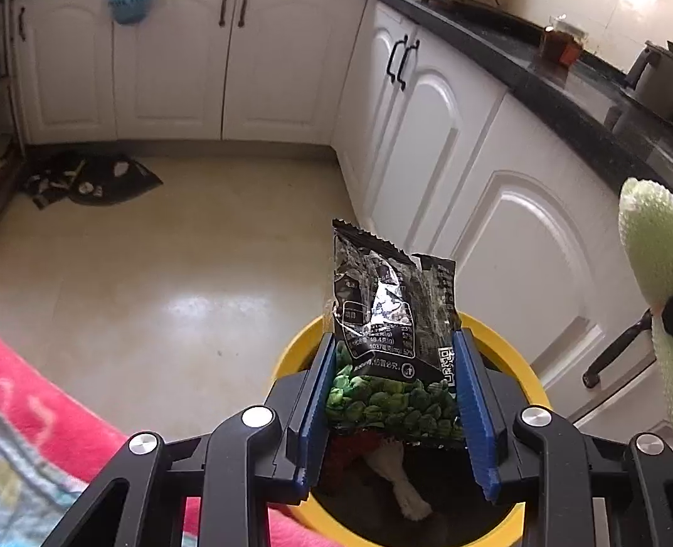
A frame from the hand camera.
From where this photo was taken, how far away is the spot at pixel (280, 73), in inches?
Maybe 46.0 in.
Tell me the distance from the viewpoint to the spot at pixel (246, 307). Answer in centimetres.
The depth is 99.0 cm.
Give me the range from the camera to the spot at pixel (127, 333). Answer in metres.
The camera is 0.854 m from the spot at pixel (127, 333).
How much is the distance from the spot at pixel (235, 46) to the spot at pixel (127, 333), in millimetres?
The distance is about 911 mm.
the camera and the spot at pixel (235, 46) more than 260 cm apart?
no
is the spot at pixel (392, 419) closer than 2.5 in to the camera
no
